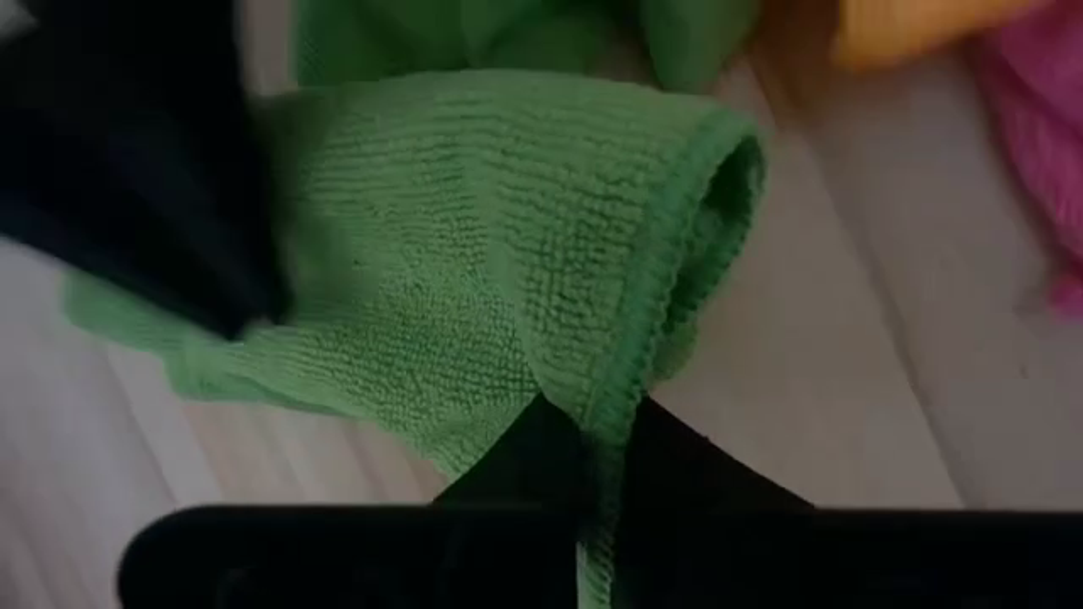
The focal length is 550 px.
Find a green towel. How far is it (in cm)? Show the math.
Pixel: (362, 39)
Edges: (295, 46), (736, 46)
Apparent size = 736 − 295 = 441 px
Actual size ≈ 11.3 cm
Depth = focal length × actual size ÷ apparent size = 550 × 11.3 ÷ 441 = 14.1 cm
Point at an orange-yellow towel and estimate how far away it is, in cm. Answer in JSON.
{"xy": [889, 27], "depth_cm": 9.2}
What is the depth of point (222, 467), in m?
0.204
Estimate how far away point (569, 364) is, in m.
0.085
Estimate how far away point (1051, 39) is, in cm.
11.5
